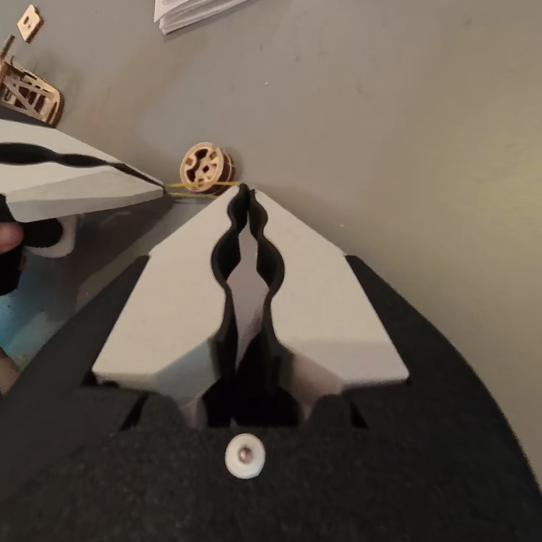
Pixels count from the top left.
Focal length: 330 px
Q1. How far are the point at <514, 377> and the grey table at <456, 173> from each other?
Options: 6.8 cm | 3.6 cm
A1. 6.8 cm

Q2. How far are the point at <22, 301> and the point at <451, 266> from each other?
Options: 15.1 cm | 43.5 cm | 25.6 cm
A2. 25.6 cm

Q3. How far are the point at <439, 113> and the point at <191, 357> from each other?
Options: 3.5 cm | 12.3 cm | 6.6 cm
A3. 12.3 cm

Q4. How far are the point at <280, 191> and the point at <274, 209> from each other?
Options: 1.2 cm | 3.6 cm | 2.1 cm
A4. 3.6 cm

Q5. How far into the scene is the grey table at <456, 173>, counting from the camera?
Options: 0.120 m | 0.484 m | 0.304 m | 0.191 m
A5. 0.120 m

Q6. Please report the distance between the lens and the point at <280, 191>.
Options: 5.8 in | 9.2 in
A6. 5.8 in

